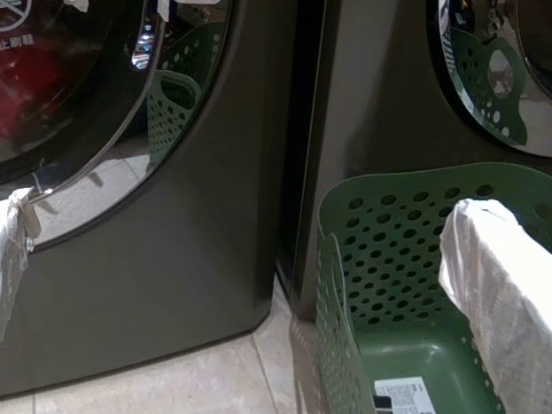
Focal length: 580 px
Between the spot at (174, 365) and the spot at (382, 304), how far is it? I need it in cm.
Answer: 31.0
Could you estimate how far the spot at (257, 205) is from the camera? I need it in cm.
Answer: 69.2
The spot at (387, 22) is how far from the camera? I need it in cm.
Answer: 56.6
